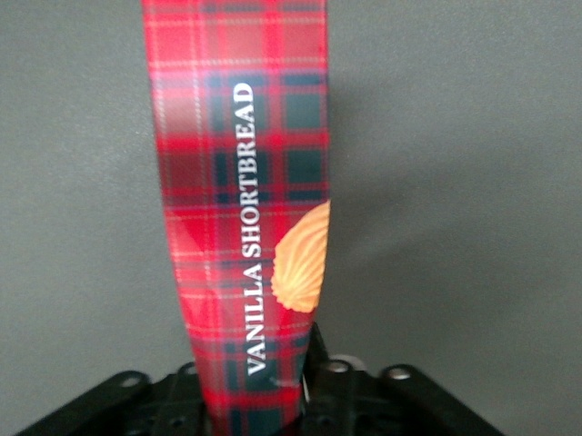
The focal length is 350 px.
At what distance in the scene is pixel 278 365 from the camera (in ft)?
0.295

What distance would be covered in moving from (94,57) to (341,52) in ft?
0.399

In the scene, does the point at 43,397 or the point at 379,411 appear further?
the point at 43,397

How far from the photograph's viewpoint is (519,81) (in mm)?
180

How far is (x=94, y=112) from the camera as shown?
0.176m

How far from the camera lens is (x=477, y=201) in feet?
0.626

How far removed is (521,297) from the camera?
0.202 metres

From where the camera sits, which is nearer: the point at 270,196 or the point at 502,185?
the point at 270,196

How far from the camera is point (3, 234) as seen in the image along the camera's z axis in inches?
7.31

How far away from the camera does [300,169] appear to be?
0.079m

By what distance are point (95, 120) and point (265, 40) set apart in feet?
0.462

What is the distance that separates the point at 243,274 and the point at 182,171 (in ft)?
0.091

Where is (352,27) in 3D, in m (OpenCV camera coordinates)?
(0.029, -0.096, 0.173)

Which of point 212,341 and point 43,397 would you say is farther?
point 43,397

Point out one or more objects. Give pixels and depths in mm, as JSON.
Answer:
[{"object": "red cookie box", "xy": [241, 182], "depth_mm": 79}]

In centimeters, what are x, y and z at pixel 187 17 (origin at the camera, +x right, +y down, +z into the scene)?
(-2.1, -4.2, 7.1)

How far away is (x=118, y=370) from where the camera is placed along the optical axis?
0.202 metres

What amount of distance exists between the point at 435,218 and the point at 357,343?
0.274 ft
